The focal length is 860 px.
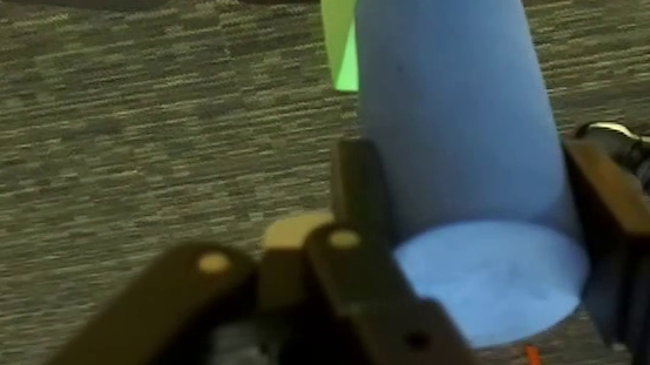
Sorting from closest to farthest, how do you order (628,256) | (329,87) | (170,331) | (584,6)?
(170,331)
(628,256)
(584,6)
(329,87)

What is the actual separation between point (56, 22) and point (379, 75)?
1.888m

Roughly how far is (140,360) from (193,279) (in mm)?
17

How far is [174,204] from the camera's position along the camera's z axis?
8.382 feet

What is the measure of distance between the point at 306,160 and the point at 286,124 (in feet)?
0.564

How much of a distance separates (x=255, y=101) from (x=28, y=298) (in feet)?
4.003

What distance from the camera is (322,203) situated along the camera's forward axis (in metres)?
2.630

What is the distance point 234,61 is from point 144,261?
37.90 inches

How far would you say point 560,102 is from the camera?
7.627 feet

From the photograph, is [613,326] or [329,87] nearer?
[613,326]

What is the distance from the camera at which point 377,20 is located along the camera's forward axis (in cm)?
19.0

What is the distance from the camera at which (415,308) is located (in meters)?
0.103

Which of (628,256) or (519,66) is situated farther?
(519,66)

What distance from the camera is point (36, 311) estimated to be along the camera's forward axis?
2.983 meters

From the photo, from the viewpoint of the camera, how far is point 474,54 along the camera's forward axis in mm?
172

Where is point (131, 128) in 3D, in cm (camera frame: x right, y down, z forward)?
(-50.9, -14.4, 225.7)

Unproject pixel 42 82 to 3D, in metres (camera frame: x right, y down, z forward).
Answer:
(-0.692, -0.245, 2.085)

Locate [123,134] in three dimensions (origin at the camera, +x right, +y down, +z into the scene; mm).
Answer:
(-534, -129, 2272)

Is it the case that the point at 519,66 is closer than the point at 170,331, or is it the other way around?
the point at 170,331

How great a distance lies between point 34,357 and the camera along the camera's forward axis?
3244mm

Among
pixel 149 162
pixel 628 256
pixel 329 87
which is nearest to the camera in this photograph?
pixel 628 256

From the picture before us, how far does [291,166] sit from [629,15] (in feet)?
3.242

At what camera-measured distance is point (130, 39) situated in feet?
6.530
